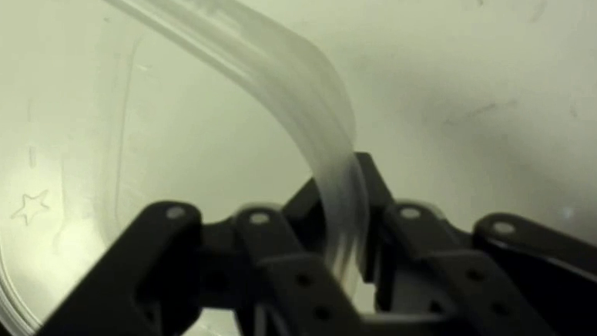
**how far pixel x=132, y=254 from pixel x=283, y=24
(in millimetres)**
237

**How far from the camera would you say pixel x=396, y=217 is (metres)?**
0.132

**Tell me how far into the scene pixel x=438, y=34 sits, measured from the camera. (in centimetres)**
30.9

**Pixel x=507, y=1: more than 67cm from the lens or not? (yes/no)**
No

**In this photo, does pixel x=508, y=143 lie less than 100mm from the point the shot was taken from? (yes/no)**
No

